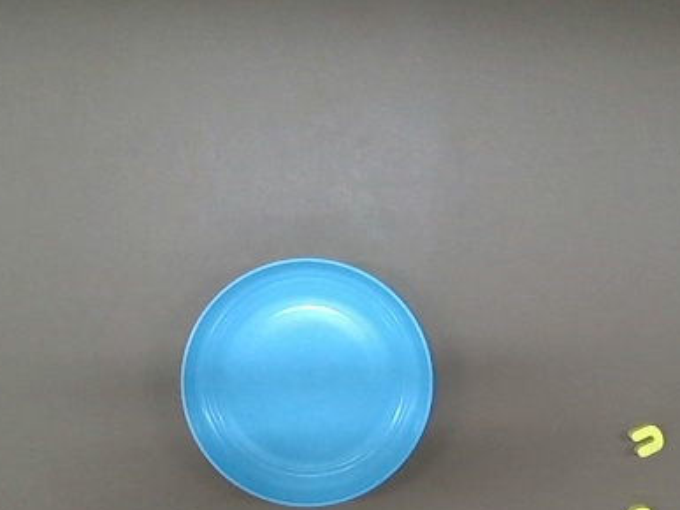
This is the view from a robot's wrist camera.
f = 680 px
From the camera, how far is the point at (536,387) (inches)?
22.0
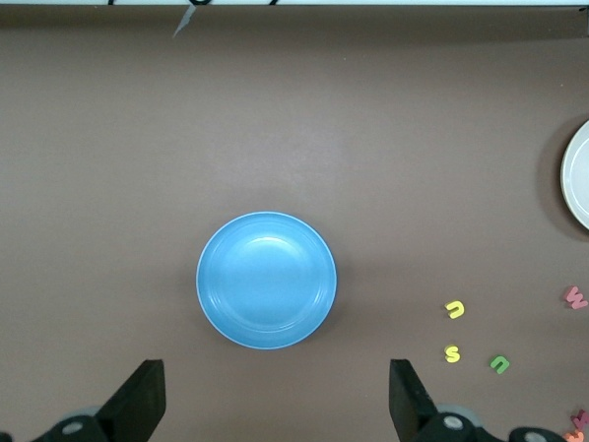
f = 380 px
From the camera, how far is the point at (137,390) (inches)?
5.0
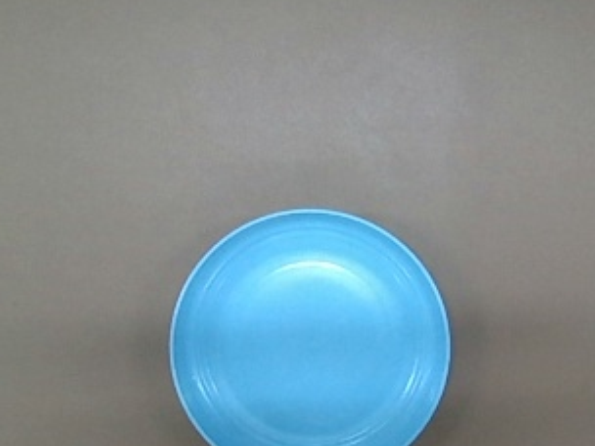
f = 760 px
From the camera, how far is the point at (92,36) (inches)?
22.3
